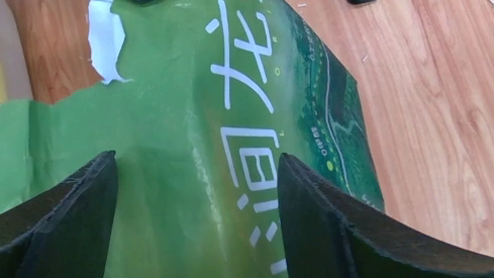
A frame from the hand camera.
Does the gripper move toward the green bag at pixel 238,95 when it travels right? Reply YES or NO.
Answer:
YES
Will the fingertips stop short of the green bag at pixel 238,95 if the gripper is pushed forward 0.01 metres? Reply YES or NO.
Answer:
YES
